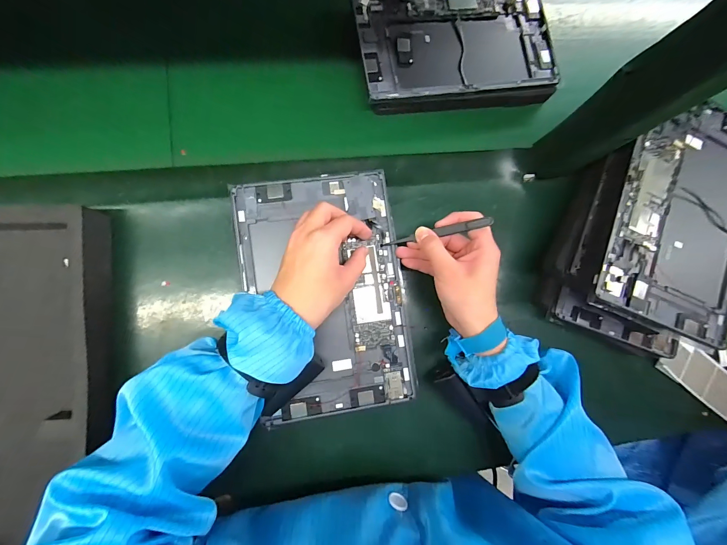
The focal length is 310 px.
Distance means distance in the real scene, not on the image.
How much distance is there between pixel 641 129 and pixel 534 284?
0.178m

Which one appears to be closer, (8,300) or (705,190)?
(8,300)

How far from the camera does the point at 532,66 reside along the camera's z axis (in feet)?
1.307

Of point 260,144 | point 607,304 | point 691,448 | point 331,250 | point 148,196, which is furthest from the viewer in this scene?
point 691,448

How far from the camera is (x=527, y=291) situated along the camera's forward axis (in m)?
0.381

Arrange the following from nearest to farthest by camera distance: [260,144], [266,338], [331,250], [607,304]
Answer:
[266,338] < [331,250] < [607,304] < [260,144]

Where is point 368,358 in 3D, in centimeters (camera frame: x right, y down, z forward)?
(0.6, 9.4, 33.6)

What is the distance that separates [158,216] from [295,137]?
0.608 ft

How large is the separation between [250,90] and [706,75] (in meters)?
0.422

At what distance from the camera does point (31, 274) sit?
1.020 feet

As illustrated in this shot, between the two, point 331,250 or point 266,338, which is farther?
point 331,250

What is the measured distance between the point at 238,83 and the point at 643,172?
46.2 centimetres

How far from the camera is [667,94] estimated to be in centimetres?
24.3

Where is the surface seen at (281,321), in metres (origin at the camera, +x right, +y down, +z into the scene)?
(-0.065, 0.039, 0.244)

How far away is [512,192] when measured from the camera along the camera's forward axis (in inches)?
15.44

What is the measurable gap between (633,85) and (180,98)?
464mm

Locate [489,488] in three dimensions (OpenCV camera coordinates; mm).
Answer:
(143, 246, 350)

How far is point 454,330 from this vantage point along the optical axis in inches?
12.97

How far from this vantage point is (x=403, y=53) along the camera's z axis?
37.8 centimetres

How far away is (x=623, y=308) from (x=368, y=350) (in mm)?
257

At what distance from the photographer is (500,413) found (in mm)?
317

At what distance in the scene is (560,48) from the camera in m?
0.440
